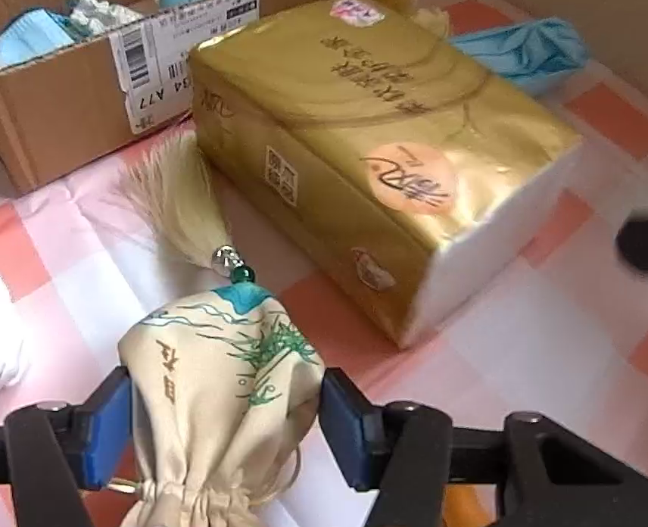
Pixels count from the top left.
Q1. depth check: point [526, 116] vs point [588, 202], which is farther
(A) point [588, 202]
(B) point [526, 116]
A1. (A) point [588, 202]

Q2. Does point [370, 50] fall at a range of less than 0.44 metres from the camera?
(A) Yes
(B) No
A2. (A) Yes

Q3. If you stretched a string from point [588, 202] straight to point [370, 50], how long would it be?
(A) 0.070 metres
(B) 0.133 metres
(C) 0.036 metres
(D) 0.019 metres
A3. (B) 0.133 metres

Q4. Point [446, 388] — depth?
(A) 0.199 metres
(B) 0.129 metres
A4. (A) 0.199 metres

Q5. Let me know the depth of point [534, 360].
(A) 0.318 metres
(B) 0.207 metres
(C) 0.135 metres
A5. (B) 0.207 metres

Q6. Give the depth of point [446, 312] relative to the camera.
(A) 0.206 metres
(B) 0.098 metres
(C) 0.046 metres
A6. (A) 0.206 metres

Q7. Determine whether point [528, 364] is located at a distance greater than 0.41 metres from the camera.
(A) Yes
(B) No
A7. (B) No

